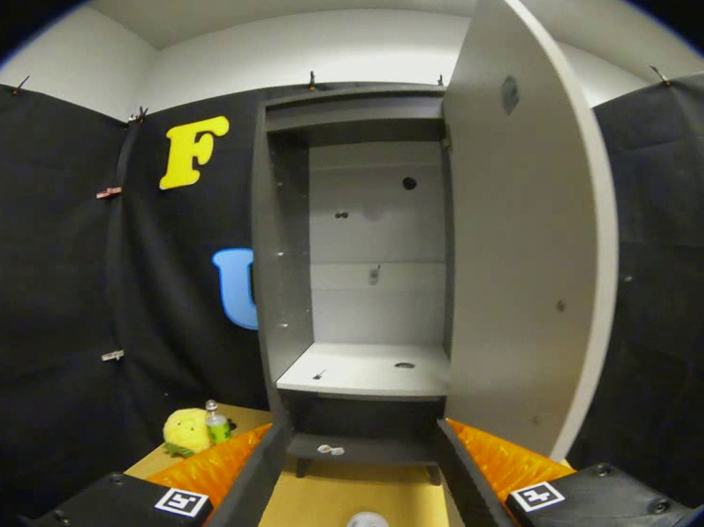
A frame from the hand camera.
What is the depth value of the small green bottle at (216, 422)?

64.0 centimeters

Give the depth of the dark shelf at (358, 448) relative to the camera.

55.7 centimeters

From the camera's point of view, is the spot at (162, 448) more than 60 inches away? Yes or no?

no

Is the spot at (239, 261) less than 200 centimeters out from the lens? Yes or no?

yes

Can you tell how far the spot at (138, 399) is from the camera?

92.4 centimeters

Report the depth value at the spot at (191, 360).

94.4 centimeters

